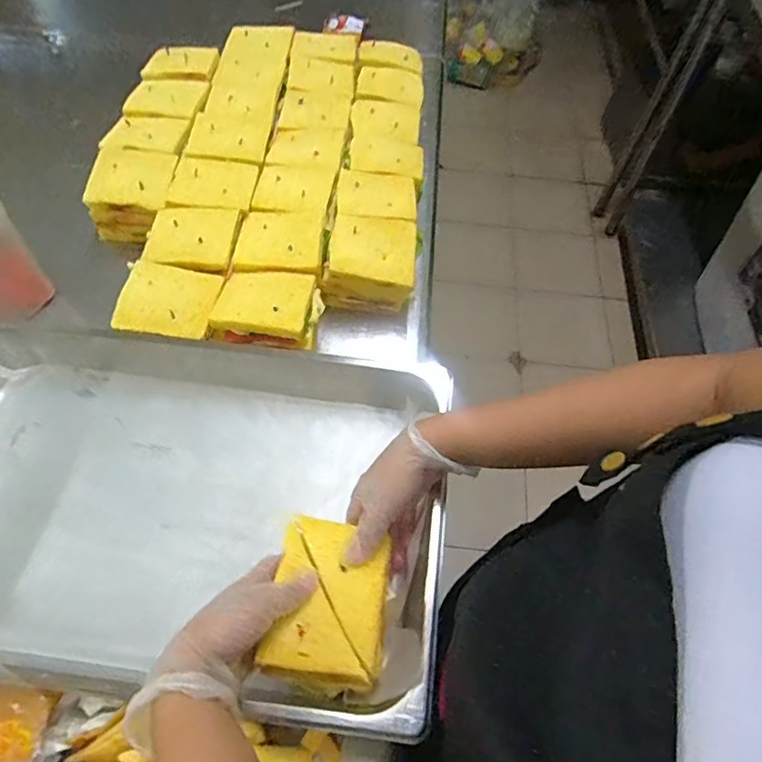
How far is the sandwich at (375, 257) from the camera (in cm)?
64.2
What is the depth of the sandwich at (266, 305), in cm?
58.6
